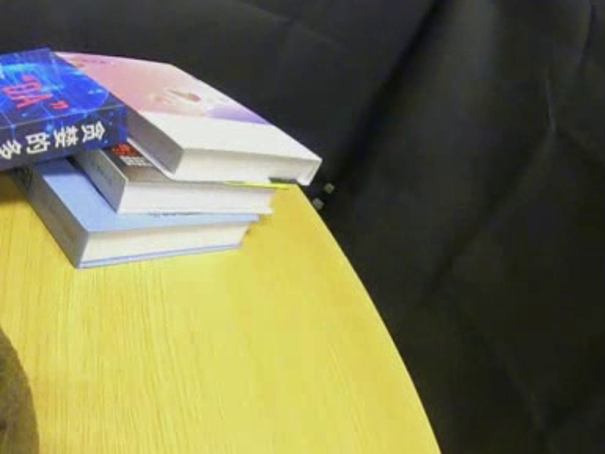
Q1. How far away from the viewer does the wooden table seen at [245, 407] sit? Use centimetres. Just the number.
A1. 28.9

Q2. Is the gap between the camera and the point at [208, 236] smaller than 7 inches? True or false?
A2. false

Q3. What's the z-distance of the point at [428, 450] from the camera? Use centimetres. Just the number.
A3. 34.4

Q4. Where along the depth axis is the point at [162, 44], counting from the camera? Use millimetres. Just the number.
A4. 691

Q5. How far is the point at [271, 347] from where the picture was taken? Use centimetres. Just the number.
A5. 34.9

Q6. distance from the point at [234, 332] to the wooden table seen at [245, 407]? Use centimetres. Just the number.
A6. 7.0

